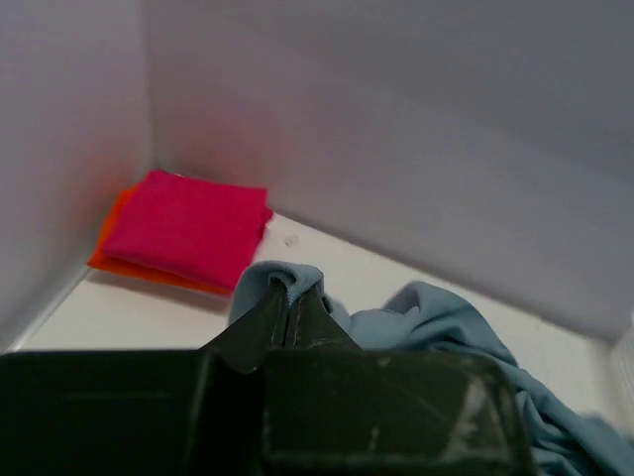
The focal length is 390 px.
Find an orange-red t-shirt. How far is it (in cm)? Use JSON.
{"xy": [114, 260], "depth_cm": 56.5}
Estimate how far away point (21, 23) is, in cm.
39.0
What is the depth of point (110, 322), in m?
0.56
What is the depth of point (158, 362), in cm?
3.4
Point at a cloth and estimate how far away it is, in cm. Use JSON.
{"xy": [288, 283], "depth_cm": 13.3}
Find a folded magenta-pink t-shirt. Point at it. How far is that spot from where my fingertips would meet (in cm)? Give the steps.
Where the fingertips would meet: at (295, 285), depth ≈ 14.9 cm
Folded magenta-pink t-shirt: at (189, 223), depth ≈ 59.4 cm
Forward = object depth − fingertip depth = 59.4 − 14.9 = 44.5 cm
Right of the fingertips ≈ -17.8 cm
Down from the fingertips ≈ -4.4 cm
Total distance = √(forward² + right² + down²) = √(44.5² + (-17.8)² + (-4.4)²) = 48.1 cm
